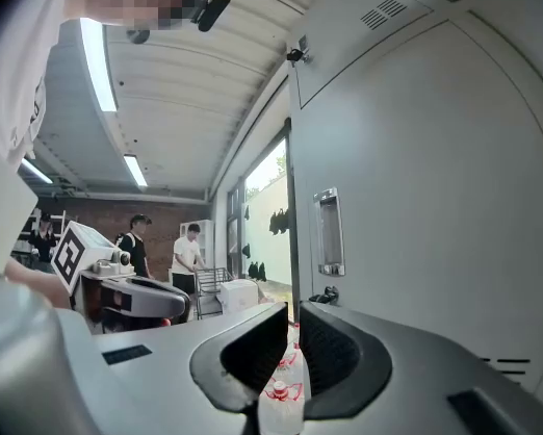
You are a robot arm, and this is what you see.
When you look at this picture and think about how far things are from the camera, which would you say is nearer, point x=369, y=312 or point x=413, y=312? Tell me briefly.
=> Point x=413, y=312.
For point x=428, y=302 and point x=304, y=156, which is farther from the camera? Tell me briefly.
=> Point x=304, y=156 is deeper.
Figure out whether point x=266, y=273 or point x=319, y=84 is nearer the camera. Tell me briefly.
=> It's point x=319, y=84.
